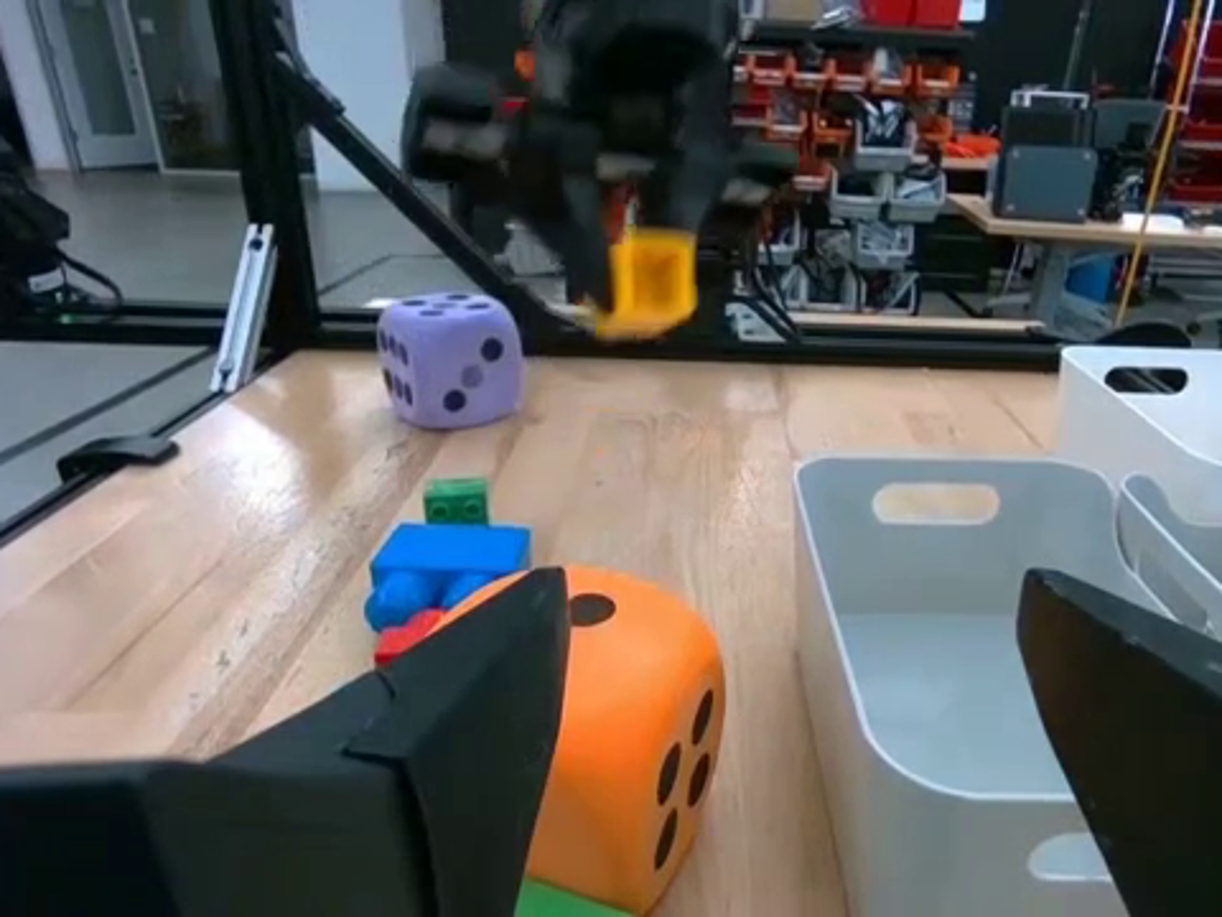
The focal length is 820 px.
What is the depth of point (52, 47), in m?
4.39
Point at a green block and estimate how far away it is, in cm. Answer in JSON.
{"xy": [454, 497], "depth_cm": 41.4}
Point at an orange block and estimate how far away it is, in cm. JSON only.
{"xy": [642, 722], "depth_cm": 21.8}
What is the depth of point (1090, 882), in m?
0.20
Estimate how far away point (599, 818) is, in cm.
21.0
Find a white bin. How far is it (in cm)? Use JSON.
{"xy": [1202, 419], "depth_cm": 53.9}
